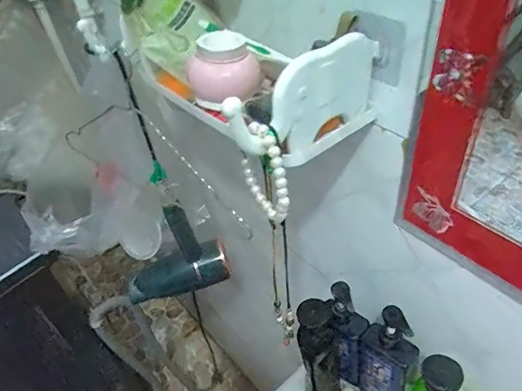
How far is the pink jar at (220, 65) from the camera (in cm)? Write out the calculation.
Edge pixels: (219, 30), (219, 109)
Actual span ≈ 8.3 cm
Span in pixels = 109 - 30 = 79 px
Focal length ≈ 430 px
Depth = focal length · actual span / span in pixels = 430 · 8.3 / 79 = 45.2 cm
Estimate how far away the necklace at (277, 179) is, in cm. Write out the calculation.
Edge pixels: (253, 122), (276, 223)
Actual span ≈ 8.9 cm
Span in pixels = √((276 - 253)² + (223 - 122)²) = 104 px
Depth = focal length · actual span / span in pixels = 430 · 8.9 / 104 = 36.8 cm
